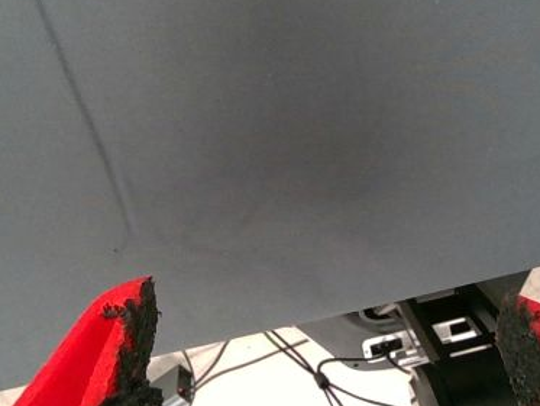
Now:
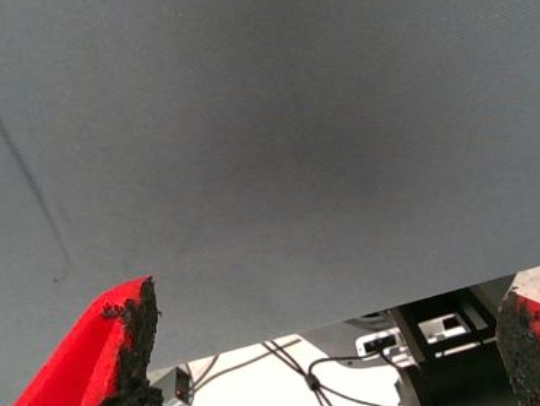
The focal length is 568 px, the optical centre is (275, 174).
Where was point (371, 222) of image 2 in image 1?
[423, 206]
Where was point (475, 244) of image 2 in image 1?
[521, 232]
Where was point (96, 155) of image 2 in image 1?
[166, 128]
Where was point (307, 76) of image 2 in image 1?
[375, 58]
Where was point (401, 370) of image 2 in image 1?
[416, 368]
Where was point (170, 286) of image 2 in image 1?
[225, 262]
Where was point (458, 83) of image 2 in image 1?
[518, 72]
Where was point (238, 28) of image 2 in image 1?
[313, 8]
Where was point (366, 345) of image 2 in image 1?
[373, 348]
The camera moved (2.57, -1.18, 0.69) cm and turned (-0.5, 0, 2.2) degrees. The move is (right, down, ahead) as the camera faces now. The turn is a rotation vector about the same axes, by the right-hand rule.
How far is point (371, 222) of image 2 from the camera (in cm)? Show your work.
Same point in image 1: (423, 206)
Lens distortion: small
With the camera's turn undone = (423, 206) rotated by (0.5, 0, -2.2) degrees = (424, 195)
Disparity in x = 424 − 371 = 53 px
Pixels from centre = 424 − 275 = 149 px
Depth = (focal length × move right − pixels from centre × move ahead) ÷ disparity = (568 × 2.57 − 149 × 0.69) ÷ 53 = (1459.76 − 102.81) ÷ 53 = 1356.95 ÷ 53 = 25.6 cm
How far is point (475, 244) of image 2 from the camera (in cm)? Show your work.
Same point in image 1: (521, 232)
Lens distortion: small
With the camera's turn undone = (521, 232) rotated by (0.5, 0, -2.2) degrees = (523, 218)
Disparity in x = 523 − 475 = 48 px
Pixels from centre = 523 − 275 = 248 px
Depth = (focal length × move right − pixels from centre × move ahead) ÷ disparity = (568 × 2.57 − 248 × 0.69) ÷ 48 = (1459.76 − 171.12) ÷ 48 = 1288.64 ÷ 48 = 26.8 cm
